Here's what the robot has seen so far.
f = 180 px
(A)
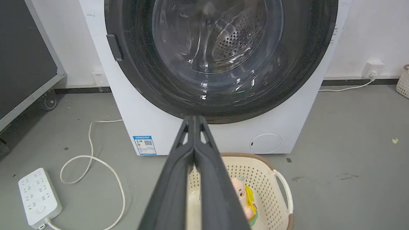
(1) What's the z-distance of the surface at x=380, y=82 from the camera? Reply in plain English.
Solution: The depth is 1.094 metres.
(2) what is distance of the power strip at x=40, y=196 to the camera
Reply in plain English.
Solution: About 0.573 metres from the camera.
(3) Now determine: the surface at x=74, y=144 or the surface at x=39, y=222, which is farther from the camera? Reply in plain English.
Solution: The surface at x=74, y=144 is the farther one.
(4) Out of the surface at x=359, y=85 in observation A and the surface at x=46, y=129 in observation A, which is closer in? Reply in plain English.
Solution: It looks like the surface at x=46, y=129 in observation A is nearer.
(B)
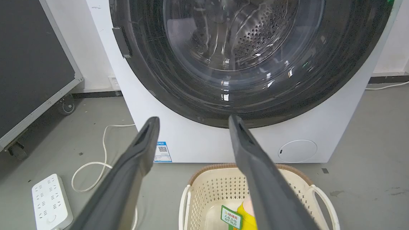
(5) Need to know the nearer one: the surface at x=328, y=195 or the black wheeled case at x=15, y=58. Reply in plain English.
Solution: That's the surface at x=328, y=195.
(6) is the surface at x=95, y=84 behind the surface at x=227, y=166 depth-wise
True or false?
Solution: true
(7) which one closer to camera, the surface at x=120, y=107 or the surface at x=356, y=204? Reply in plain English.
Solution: It looks like the surface at x=356, y=204 is nearer.
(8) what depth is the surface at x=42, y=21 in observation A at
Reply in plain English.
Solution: About 0.864 metres from the camera.
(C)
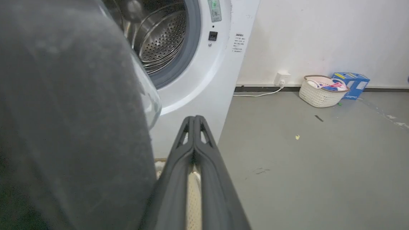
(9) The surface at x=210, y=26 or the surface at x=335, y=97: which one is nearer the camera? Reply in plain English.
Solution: The surface at x=210, y=26, it seems.
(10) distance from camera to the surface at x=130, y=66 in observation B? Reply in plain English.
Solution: It's roughly 0.377 metres from the lens.
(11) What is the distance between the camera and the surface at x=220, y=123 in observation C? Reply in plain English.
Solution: Depth: 0.618 metres.
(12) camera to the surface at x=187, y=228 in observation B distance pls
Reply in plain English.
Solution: 0.370 metres from the camera.
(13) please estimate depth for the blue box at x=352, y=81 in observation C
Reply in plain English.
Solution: It's 1.352 metres away.
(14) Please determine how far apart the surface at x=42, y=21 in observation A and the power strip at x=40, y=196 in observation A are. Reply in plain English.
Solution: 0.904 metres or so.
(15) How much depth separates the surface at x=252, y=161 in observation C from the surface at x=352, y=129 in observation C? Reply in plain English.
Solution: by 0.319 metres
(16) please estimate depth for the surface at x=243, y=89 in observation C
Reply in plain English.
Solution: Its depth is about 1.249 metres.
